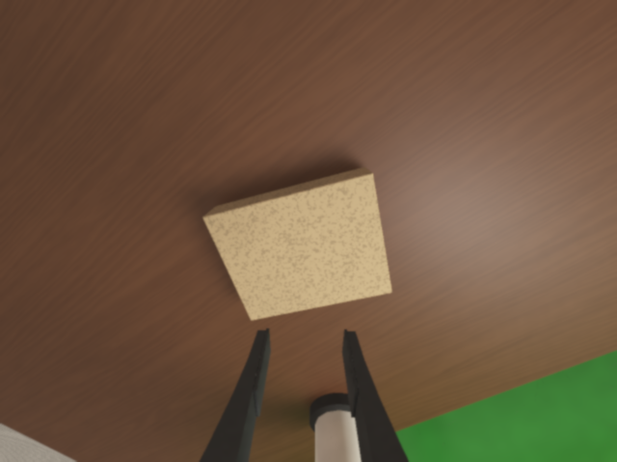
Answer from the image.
> gap between jaw tips and the box near [304, 244] (mm)? Number only.
106
> gap between jaw tips and pixel [272, 253] (mm)? Number only.
112
> gap between jaw tips and pixel [105, 37] (mm)? Number only.
282
> gap between jaw tips and pixel [88, 205] (mm)? Number only.
276
